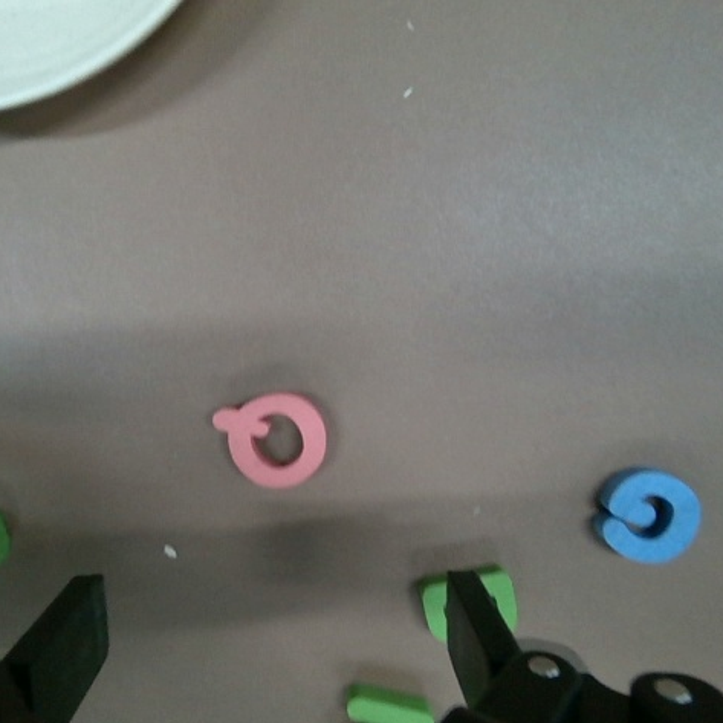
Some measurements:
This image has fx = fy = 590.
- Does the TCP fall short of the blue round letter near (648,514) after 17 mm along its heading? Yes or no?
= Yes
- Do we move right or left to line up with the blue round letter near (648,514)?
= right
